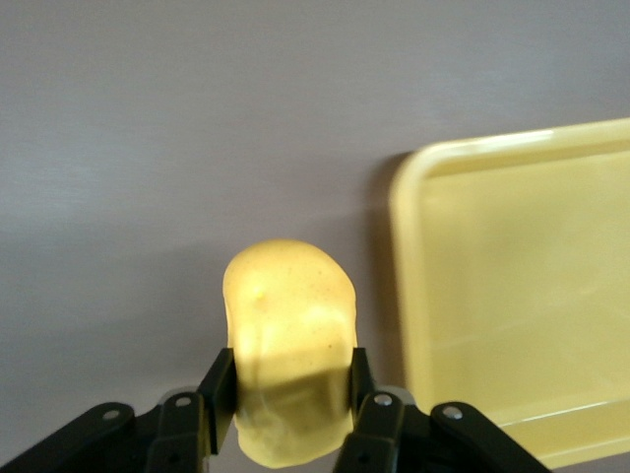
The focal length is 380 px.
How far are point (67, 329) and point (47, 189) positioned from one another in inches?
3.78

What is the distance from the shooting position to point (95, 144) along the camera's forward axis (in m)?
0.245

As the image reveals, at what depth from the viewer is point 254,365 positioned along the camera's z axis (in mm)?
137

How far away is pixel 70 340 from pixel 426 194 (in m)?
0.271

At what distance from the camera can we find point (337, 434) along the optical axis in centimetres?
14.2

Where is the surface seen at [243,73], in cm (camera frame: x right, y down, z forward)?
(-4.9, -10.9, 24.8)

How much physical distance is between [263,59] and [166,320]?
190 millimetres

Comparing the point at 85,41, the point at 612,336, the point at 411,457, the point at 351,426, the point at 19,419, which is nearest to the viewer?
the point at 411,457

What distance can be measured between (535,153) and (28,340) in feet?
1.231

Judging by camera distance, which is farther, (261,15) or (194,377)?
(194,377)

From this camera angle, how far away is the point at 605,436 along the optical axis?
30.5 cm

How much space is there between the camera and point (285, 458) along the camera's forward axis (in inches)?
5.49

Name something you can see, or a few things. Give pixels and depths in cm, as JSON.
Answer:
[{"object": "oblong yellow potato", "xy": [287, 336], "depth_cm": 13.8}]

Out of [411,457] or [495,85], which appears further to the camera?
[495,85]

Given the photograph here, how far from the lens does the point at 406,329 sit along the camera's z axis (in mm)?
276

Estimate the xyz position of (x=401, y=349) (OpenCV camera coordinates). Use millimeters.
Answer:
(63, 83, 290)

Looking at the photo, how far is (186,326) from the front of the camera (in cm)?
27.1

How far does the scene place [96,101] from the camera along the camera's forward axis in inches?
9.49
